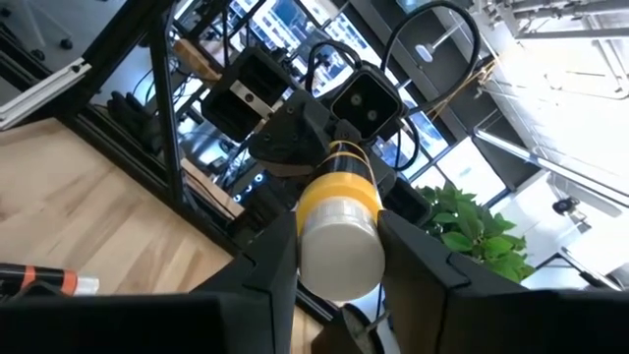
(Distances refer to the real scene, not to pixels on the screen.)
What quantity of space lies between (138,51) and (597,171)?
15.691ft

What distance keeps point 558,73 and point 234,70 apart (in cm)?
423.6

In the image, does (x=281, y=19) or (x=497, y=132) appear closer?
(x=281, y=19)

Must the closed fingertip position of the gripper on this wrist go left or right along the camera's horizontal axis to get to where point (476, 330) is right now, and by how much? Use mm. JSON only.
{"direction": "right", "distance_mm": 18}

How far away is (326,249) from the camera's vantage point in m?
0.092

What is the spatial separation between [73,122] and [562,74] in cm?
423.1

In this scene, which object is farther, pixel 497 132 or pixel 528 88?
pixel 497 132

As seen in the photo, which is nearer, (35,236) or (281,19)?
(35,236)

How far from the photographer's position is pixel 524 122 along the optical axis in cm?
425.7

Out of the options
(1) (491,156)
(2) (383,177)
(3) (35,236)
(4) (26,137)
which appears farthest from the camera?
(1) (491,156)

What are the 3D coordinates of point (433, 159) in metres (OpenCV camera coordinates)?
(1.723, -0.241, 4.557)

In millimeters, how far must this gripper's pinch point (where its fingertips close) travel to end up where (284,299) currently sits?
41

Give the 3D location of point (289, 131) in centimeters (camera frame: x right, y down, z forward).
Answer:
(-1.6, -3.0, 21.5)

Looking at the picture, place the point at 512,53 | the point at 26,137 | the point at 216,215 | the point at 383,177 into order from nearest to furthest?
the point at 383,177
the point at 26,137
the point at 216,215
the point at 512,53

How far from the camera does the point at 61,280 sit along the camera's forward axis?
0.309 m

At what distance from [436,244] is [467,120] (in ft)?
15.999

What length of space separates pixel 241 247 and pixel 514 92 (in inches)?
180.64

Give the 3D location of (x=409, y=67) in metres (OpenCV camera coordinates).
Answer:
(1.284, -1.459, 4.256)

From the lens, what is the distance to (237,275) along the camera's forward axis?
2.53 inches

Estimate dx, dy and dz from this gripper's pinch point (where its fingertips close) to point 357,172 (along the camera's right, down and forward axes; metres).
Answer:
(0.007, -0.020, 0.015)

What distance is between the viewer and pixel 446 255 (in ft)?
0.246

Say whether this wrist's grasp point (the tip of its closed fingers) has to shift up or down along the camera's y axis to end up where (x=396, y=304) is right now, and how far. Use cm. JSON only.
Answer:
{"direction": "down", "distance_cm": 1.9}

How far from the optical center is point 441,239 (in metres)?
0.477

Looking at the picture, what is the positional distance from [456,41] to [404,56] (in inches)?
27.02

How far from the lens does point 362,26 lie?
440.9 centimetres

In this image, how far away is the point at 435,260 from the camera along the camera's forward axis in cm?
7.3

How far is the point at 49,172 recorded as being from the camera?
1.379 ft
